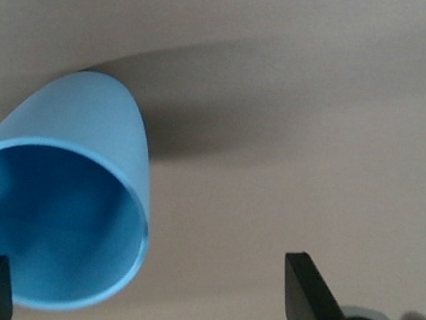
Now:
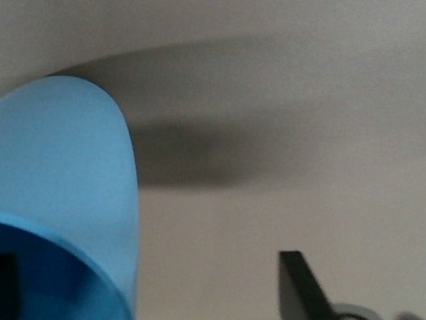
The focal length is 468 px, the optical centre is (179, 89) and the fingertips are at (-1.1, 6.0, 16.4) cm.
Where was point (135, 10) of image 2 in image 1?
[146, 20]
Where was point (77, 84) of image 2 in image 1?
[99, 78]
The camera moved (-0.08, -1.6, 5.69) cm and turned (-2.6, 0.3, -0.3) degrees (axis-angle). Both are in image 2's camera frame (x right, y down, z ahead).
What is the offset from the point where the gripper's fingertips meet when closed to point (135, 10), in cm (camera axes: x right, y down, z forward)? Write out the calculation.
In image 1: (146, 20)
Lens distortion: small
Without the rotation = (146, 20) rotated by (2.6, -0.3, 0.3) degrees = (144, -2)
Parallax in y = -2 - 10 = -12 px
Pixels from centre = -2 - 89 = -91 px
Depth = (focal length * move down - pixels from centre * move ahead) / parallax = (468 * (-1.6) - (-91) * 5.69) / (-12) = (-748.8 - (-517.79)) / (-12) = -231.01 / (-12) = 19.3 cm
Right of the camera = (x - centre x) * depth / focal length = (135 - 179) * 19.3 / 468 = -1.8 cm
Down from the camera = (y - centre y) * depth / focal length = (10 - 89) * 19.3 / 468 = -3.3 cm
Offset = (right, down, depth) - fingertips = (-1.8, -3.3, 19.3) - (-1.1, 6.0, 16.4) = (-0.7, -9.3, 2.9) cm
Between the fingers? no
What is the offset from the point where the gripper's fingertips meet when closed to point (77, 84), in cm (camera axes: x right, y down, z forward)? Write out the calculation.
In image 1: (99, 78)
Lens distortion: small
Without the rotation = (99, 78) rotated by (2.6, -0.3, 0.3) degrees = (96, 56)
Parallax in y = 56 - 84 = -28 px
Pixels from centre = 56 - 89 = -33 px
Depth = (focal length * move down - pixels from centre * move ahead) / parallax = (468 * (-1.6) - (-33) * 5.69) / (-28) = (-748.8 - (-187.77)) / (-28) = -561.03 / (-28) = 20.0 cm
Right of the camera = (x - centre x) * depth / focal length = (77 - 179) * 20.0 / 468 = -4.4 cm
Down from the camera = (y - centre y) * depth / focal length = (84 - 89) * 20.0 / 468 = -0.2 cm
Offset = (right, down, depth) - fingertips = (-4.4, -0.2, 20.0) - (-1.1, 6.0, 16.4) = (-3.3, -6.2, 3.6) cm
Between the fingers? no
